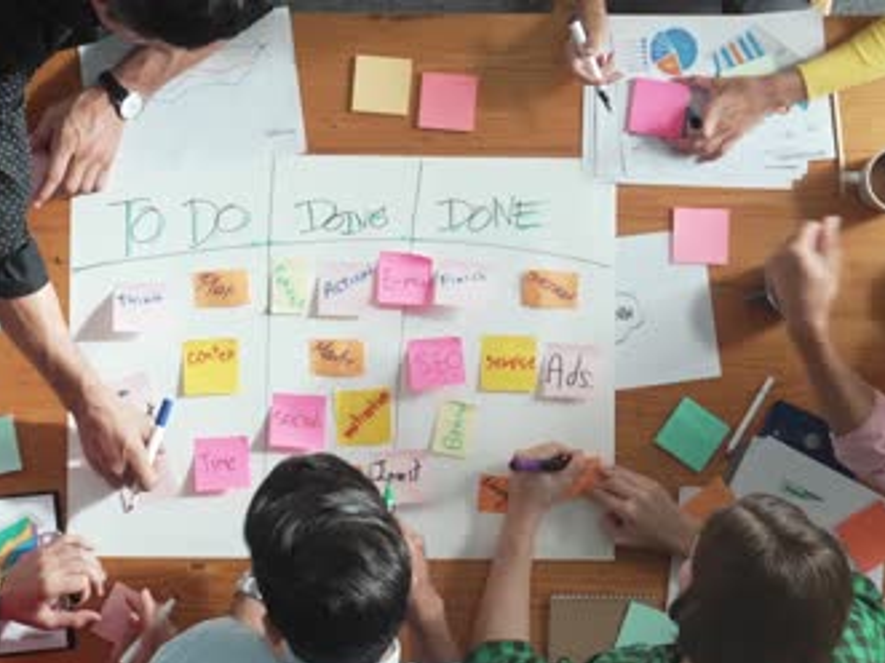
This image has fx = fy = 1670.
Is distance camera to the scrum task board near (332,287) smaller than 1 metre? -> nope
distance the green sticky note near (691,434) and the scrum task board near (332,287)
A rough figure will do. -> 0.5 metres
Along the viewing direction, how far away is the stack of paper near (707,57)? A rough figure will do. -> 2.3 metres
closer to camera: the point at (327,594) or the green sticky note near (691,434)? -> the point at (327,594)
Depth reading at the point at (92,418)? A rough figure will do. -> 2.1 metres
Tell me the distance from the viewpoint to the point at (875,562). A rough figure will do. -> 2.2 metres
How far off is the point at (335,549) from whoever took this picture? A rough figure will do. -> 1.8 metres
